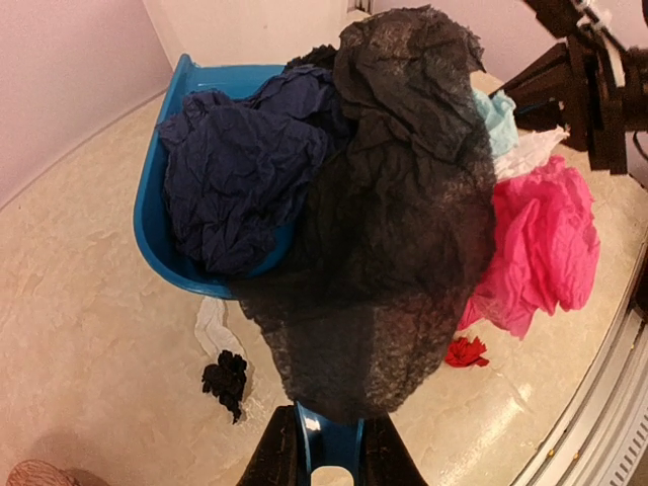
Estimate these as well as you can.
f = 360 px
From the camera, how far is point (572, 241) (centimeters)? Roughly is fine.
Approximately 6 centimeters.
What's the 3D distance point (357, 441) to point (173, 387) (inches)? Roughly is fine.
Approximately 11 inches.
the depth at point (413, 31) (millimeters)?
Approximately 77 millimeters.
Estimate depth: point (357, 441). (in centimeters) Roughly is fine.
Approximately 8 centimeters.
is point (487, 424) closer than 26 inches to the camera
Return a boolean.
True
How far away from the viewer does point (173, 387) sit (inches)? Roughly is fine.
Approximately 12 inches.
